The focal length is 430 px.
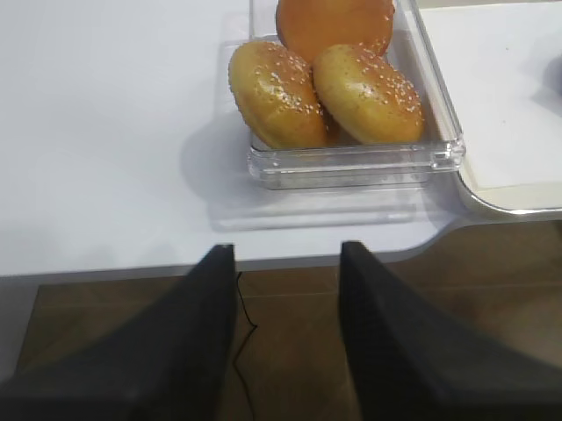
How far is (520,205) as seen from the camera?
280mm

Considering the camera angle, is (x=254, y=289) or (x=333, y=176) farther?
(x=254, y=289)

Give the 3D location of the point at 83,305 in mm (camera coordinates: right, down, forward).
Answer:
(-497, 290, 1088)

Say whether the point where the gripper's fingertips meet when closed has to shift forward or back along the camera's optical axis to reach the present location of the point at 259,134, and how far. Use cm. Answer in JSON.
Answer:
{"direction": "forward", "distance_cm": 15.0}

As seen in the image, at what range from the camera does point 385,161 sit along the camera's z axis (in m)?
0.27

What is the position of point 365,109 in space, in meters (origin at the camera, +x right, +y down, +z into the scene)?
(0.053, -0.051, 0.272)

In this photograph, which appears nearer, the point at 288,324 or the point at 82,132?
the point at 82,132

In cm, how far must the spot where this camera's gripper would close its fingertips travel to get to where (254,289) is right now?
98.8

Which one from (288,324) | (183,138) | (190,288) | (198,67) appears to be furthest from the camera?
(288,324)

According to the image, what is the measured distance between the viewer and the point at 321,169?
27.0 centimetres

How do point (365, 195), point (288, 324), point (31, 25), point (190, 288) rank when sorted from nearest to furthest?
1. point (190, 288)
2. point (365, 195)
3. point (31, 25)
4. point (288, 324)

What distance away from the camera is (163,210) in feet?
1.01

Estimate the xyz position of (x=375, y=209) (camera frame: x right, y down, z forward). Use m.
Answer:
(0.065, 0.013, 0.301)

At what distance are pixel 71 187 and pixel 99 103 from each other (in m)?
0.09

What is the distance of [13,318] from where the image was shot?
3.372ft

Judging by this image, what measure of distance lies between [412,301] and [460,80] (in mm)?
329

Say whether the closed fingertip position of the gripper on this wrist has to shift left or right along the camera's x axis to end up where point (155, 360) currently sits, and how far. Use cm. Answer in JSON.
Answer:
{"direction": "left", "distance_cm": 1.9}

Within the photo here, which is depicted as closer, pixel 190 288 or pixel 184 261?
pixel 190 288

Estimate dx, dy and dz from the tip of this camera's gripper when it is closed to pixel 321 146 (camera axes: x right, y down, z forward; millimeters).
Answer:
(25, -57, 164)

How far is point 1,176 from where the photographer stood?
0.33m

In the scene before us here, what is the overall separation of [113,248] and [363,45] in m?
0.24

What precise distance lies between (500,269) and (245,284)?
642mm

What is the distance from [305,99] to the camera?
0.903 ft

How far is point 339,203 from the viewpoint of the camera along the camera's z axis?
12.01 inches

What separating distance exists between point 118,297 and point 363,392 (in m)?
1.11

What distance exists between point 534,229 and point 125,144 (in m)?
1.14

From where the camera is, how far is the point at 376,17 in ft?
1.14
